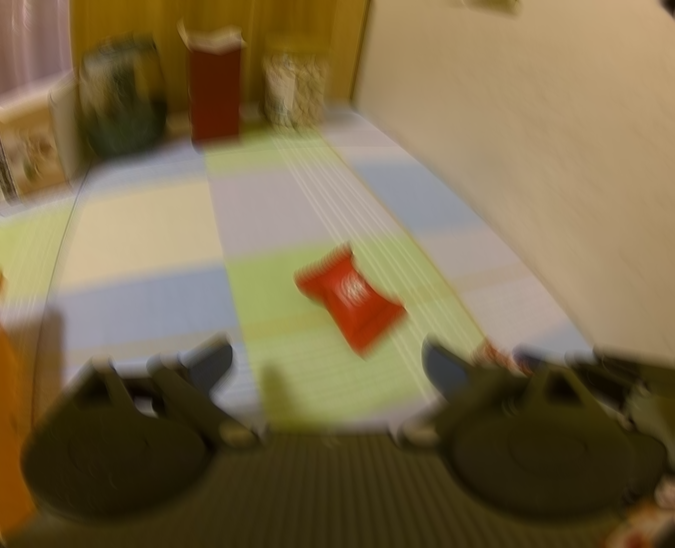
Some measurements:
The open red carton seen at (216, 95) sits 0.336 m from the camera.
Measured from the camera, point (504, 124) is 0.283 m away.
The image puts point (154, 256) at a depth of 0.242 m.
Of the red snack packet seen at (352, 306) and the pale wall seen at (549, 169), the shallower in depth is the red snack packet.
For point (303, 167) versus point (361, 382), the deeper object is point (303, 167).
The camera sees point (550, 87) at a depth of 0.213 m.
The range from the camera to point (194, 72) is 0.302 m.
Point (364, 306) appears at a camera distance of 0.208 m.
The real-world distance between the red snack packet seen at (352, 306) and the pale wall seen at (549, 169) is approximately 0.243 m.
